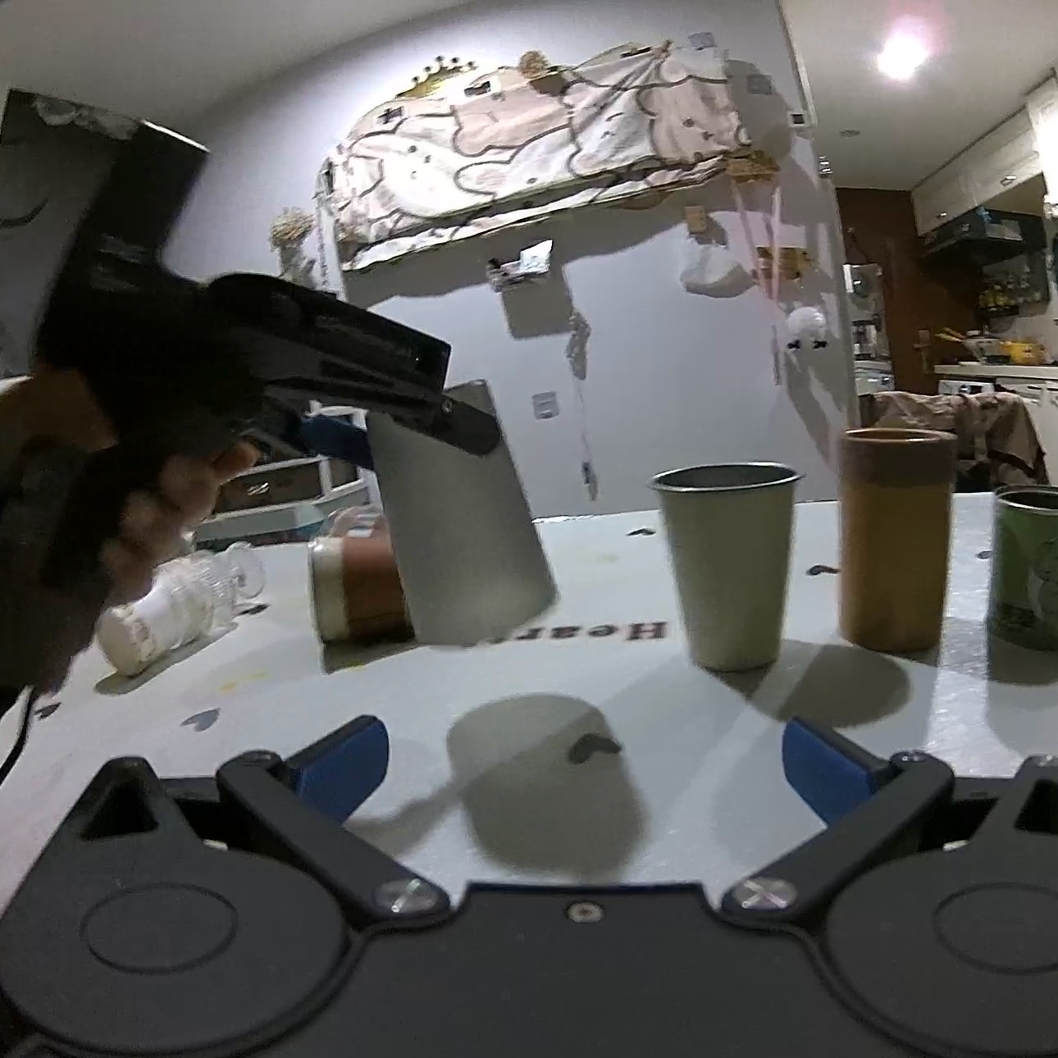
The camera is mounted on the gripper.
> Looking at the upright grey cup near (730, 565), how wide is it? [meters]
0.063 m
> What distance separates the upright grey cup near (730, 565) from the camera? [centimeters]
30.1 cm
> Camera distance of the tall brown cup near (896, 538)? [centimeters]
29.7 cm
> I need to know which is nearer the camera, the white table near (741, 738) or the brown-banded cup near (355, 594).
the white table
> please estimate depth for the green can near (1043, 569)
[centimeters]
26.8 cm
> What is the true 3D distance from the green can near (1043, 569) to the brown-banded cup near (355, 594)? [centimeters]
43.0 cm
